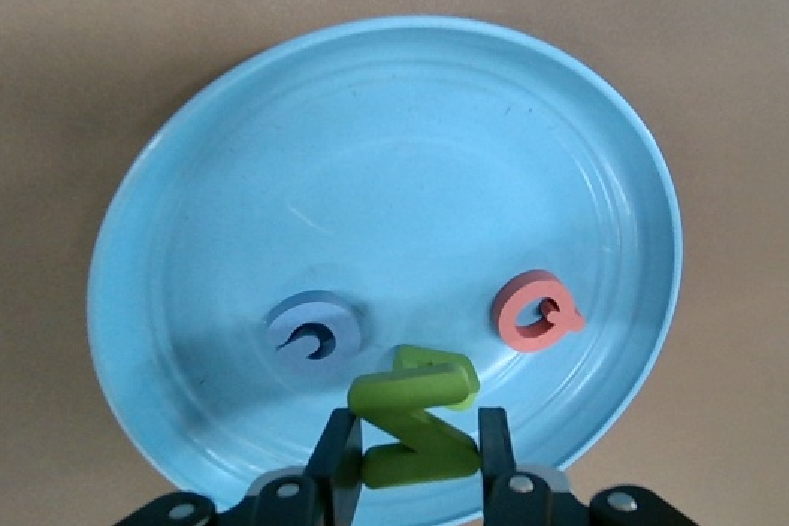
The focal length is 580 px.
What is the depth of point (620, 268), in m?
0.23
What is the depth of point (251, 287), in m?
0.20
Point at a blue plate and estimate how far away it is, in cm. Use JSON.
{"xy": [380, 166], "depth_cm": 19.4}
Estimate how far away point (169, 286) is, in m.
0.18
